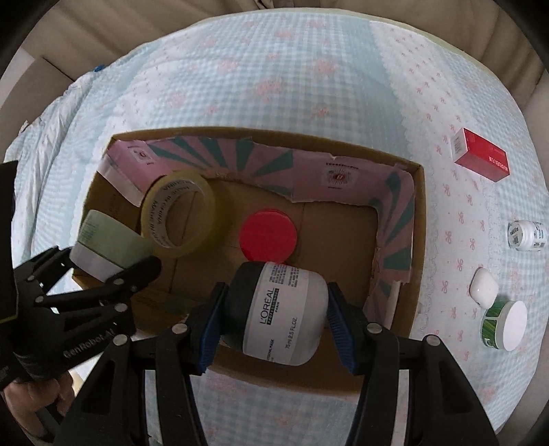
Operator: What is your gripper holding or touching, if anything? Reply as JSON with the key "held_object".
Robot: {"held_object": "white and black L'Oréal container"}
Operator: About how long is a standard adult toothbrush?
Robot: About 19 centimetres.
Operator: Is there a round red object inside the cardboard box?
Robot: Yes, there is.
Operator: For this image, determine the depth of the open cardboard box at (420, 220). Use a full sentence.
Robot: Seen from the camera, the open cardboard box at (420, 220) lies at a depth of 0.116 m.
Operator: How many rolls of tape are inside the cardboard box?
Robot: There is one roll of tape in the box.
